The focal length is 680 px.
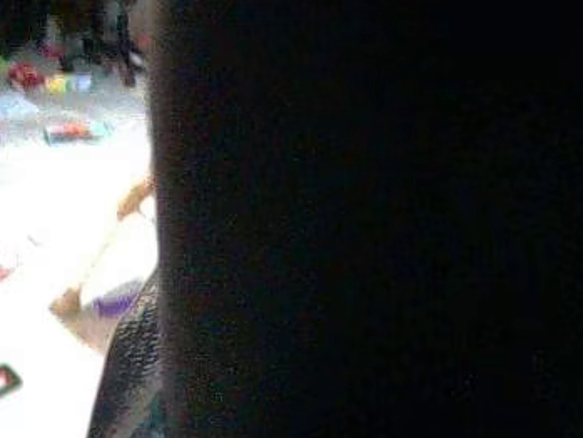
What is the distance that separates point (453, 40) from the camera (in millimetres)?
50

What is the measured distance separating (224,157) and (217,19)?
12 millimetres

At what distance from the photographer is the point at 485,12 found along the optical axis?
0.164 ft

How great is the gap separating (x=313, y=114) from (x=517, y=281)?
0.87 inches

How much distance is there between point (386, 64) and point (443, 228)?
1.5 centimetres

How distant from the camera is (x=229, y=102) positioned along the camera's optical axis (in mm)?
54

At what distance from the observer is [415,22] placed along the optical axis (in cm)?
5.0

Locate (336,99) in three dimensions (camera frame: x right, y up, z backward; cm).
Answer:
(0.4, 0.9, -5.3)

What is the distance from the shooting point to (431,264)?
0.194 feet

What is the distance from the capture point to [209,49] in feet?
0.172

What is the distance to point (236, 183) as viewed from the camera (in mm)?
59

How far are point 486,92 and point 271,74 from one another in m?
0.016

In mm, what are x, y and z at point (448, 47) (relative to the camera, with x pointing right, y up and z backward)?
(12, 13, -50)

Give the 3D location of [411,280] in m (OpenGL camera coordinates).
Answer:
(0.010, -0.005, -0.060)

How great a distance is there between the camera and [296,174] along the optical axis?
5.7cm

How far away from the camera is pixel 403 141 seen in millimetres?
54

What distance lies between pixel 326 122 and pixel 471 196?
0.043 feet
